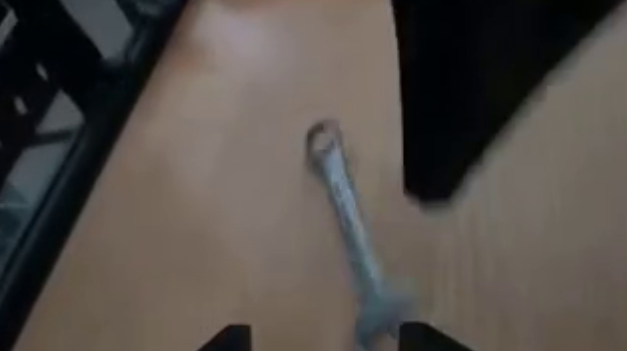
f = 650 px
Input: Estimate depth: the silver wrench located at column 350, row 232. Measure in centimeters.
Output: 29.1
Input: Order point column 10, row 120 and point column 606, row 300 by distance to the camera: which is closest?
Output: point column 606, row 300
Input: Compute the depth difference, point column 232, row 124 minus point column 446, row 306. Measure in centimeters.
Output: 13.3
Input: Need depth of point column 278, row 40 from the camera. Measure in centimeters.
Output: 42.6
